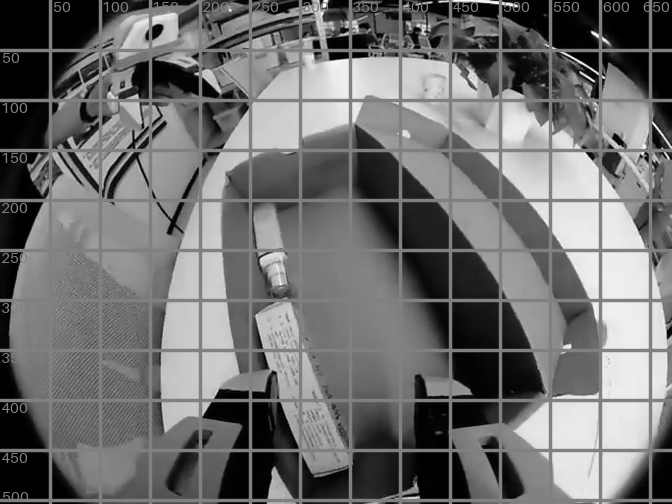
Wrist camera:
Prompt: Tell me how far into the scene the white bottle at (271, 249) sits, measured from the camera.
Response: about 8.3 in

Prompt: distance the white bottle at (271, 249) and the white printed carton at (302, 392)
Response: about 5.5 in

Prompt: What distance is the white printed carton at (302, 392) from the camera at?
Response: about 4.6 in

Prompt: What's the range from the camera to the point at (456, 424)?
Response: about 2.2 in

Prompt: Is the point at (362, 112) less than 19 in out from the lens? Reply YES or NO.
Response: YES

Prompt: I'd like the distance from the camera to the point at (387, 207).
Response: about 9.0 in

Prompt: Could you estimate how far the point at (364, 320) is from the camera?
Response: about 7.7 in

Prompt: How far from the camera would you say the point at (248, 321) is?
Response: about 5.5 in

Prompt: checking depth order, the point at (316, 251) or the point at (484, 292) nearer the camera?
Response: the point at (484, 292)

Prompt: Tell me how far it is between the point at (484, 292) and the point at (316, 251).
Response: about 6.6 in

